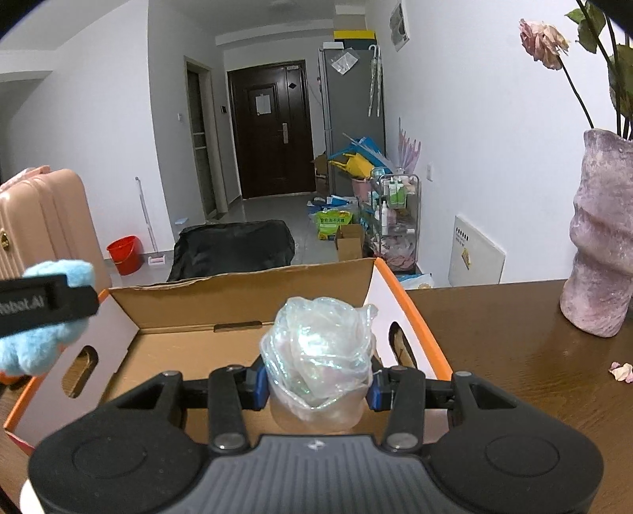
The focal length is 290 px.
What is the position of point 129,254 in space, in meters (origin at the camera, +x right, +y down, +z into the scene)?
(-1.752, -0.288, 2.330)

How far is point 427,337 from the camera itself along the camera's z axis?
0.193 m

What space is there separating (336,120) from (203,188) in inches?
72.24

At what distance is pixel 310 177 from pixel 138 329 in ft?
14.531

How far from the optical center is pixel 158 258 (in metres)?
2.516

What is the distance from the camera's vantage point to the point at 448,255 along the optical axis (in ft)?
4.474

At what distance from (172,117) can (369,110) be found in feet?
6.227

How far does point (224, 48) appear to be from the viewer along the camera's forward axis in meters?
3.193

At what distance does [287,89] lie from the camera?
3.696m

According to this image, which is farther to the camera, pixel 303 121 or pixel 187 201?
pixel 303 121

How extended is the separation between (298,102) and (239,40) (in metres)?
1.392

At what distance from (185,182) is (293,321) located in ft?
10.295

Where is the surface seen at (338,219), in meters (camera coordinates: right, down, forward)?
(0.177, -0.557, 2.457)

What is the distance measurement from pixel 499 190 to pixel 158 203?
8.442ft

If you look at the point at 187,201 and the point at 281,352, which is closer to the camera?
the point at 281,352

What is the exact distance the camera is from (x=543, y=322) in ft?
0.944

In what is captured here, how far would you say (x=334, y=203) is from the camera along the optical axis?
2624 millimetres

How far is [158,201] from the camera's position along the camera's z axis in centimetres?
230.4

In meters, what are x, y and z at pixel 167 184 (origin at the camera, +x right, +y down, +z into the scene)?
(-1.383, -0.928, 2.355)

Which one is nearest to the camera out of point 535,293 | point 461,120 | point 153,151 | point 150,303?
point 150,303

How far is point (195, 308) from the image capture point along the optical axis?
0.321m

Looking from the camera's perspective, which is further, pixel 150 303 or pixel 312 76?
pixel 312 76

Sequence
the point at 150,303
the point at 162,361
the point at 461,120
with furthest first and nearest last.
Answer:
the point at 461,120 > the point at 150,303 > the point at 162,361
